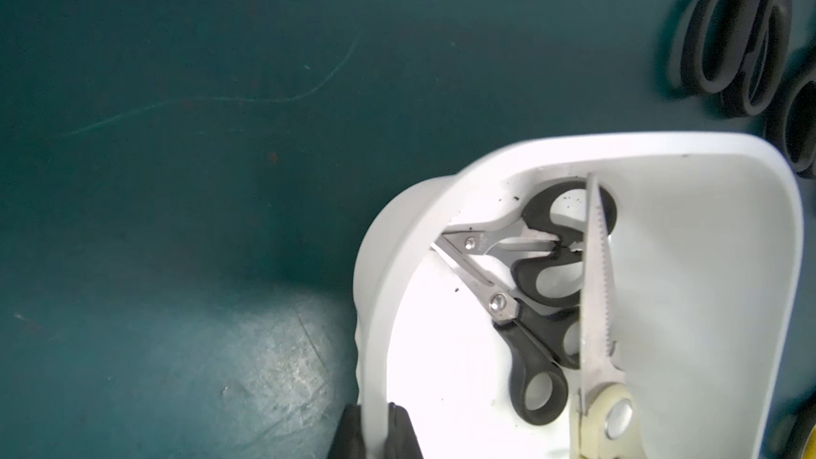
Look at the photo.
The distance from the gripper fingertips to the storage box at (737, 275) is what?
approx. 0.145 metres
